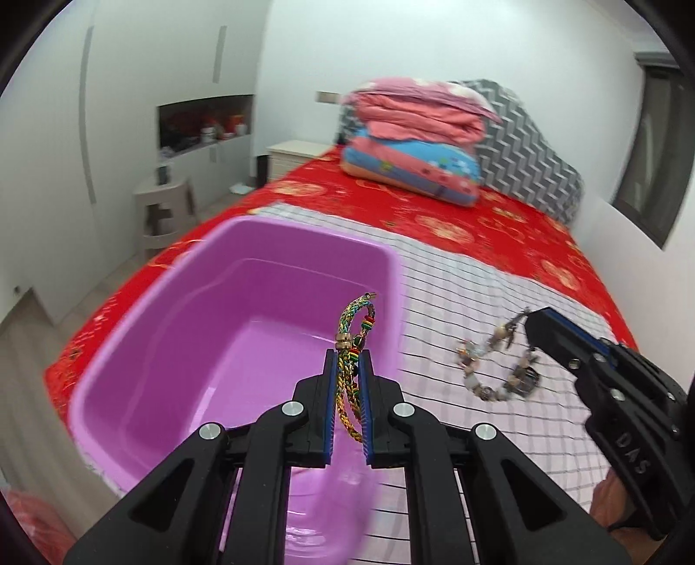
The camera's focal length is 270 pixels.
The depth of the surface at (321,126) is 1.81 m.
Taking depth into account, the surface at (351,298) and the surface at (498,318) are 0.41 m apart.
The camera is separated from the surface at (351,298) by 0.39 m.
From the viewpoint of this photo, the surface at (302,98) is 1.69 m away.
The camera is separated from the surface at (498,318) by 0.58 m.
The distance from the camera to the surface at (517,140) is 1.27 m.
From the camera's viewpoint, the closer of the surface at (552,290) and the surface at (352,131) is the surface at (552,290).
